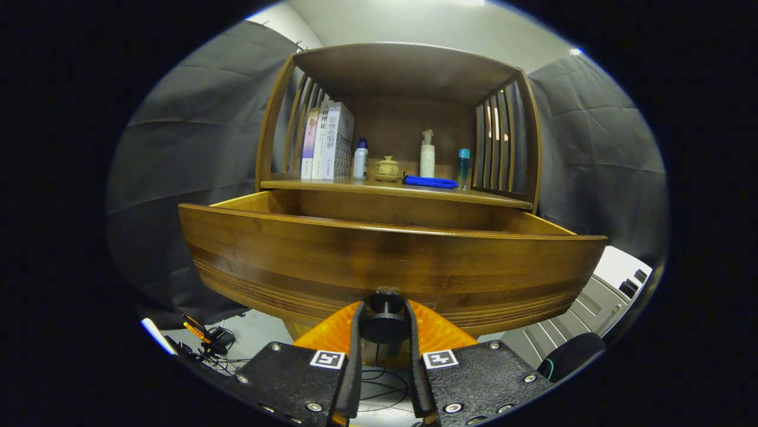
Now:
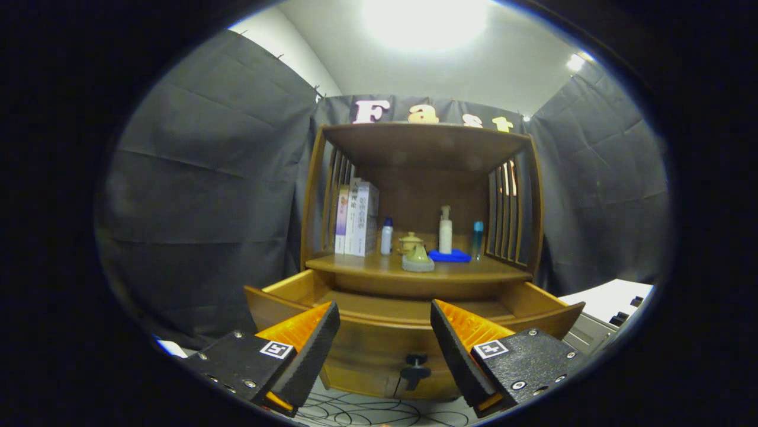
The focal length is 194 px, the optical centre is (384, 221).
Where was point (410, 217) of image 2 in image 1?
[388, 145]
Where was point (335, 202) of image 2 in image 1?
[303, 125]
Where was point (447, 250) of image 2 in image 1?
[429, 175]
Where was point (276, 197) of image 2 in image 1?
[248, 139]
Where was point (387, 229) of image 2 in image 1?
[361, 150]
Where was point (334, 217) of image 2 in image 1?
[300, 139]
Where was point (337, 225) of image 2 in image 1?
[304, 148]
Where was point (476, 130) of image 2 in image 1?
[463, 53]
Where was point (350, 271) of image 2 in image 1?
[313, 186]
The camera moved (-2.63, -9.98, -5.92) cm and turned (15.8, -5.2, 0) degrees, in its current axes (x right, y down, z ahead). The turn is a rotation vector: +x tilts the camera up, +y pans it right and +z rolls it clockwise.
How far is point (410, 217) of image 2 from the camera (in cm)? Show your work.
In image 1: (388, 145)
Lens distortion: too large to triangulate
Estimated depth: about 72.4 cm
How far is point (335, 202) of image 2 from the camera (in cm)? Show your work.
In image 1: (303, 125)
Lens distortion: too large to triangulate
Estimated depth: about 56.7 cm
